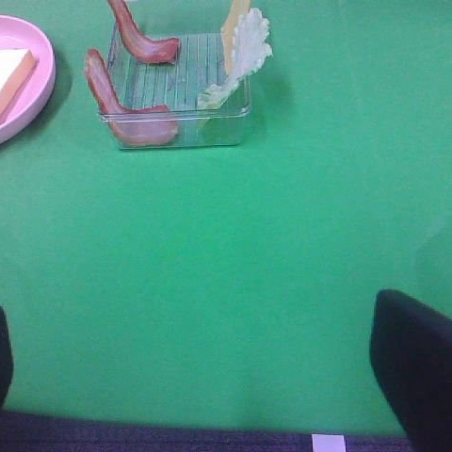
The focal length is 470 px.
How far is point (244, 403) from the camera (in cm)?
30.8
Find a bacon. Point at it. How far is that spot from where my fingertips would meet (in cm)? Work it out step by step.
Where the fingertips would meet: at (183, 330), depth ≈ 12.0 cm
Bacon: at (148, 51), depth ≈ 50.9 cm
Ahead = object depth - fingertip depth = 50.9 - 12.0 = 38.9 cm
Right of the fingertips ≈ -3.7 cm
Down from the fingertips ≈ -20.1 cm
Straight-line distance = sqrt(ahead^2 + right^2 + down^2) = sqrt(38.9^2 + (-3.7)^2 + (-20.1)^2) = 43.9 cm
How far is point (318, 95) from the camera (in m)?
0.460
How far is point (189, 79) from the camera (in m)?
0.491
